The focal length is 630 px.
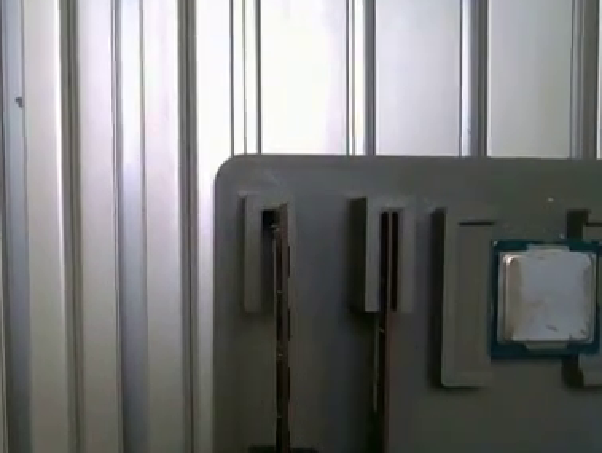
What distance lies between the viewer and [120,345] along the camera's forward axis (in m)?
0.207

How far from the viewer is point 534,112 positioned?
228 millimetres

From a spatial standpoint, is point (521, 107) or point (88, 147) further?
point (521, 107)

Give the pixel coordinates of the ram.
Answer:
(279, 315)

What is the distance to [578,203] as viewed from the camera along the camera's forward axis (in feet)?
0.718

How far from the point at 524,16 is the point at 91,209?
162mm

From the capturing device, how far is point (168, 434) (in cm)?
20.8

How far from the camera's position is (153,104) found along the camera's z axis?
8.29 inches

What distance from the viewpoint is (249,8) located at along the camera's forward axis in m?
0.216

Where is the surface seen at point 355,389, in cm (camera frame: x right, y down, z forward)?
(1.8, 5.4, 20.9)

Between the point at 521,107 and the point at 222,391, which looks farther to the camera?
the point at 521,107

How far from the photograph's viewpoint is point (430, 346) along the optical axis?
21.1 cm

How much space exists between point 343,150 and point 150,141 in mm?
65

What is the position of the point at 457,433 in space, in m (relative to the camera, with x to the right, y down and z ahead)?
(0.053, 0.070, 0.213)

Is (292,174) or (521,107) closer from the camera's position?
(292,174)

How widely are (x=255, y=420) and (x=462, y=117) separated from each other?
12.4 cm

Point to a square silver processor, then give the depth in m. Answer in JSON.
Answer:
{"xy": [547, 294], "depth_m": 0.206}

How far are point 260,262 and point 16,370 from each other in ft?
0.300

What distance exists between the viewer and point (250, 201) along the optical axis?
0.197 metres
